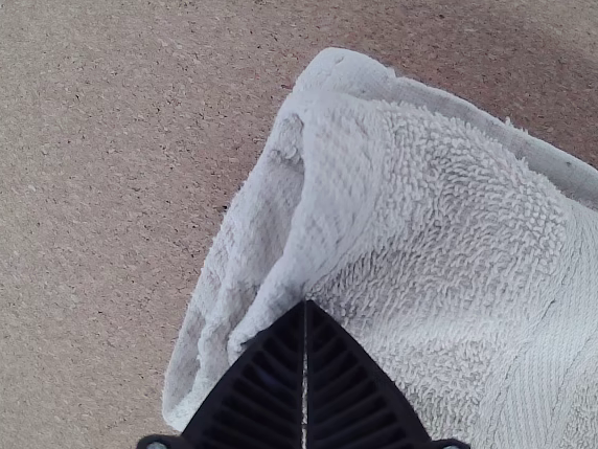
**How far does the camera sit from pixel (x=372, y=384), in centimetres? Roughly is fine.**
11 cm, roughly.

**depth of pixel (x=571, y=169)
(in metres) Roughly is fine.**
Pixel (x=571, y=169) sits about 0.16 m away.

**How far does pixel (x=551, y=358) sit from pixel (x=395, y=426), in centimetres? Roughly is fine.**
They're about 8 cm apart.

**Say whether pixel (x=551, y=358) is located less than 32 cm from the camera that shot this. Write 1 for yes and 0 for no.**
1

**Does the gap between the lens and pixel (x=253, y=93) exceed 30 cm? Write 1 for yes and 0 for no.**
0

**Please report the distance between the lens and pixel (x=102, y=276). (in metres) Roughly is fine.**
I'd estimate 0.17 m.

